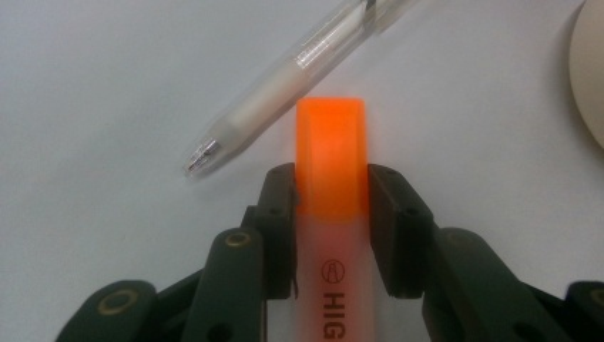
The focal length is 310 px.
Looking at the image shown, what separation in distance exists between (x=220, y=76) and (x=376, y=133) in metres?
0.064

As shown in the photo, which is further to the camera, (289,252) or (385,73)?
(385,73)

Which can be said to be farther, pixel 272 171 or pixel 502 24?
pixel 502 24

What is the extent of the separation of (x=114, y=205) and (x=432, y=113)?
12.3 centimetres

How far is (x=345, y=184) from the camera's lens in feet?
0.288

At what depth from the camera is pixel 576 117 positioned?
0.120 meters

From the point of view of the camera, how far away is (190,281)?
0.221ft

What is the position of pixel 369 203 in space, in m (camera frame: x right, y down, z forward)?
(0.019, 0.009, 0.089)

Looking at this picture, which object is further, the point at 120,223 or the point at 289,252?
the point at 120,223

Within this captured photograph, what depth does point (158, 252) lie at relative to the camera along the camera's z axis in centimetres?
10.9

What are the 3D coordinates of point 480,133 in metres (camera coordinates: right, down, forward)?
(0.069, -0.015, 0.118)

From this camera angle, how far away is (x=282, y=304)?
8.9cm

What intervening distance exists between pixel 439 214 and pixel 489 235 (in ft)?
0.065

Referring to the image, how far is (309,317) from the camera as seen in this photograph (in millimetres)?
83

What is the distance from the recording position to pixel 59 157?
0.113 metres

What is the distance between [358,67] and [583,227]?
0.337 ft

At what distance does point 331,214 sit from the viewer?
0.086 m
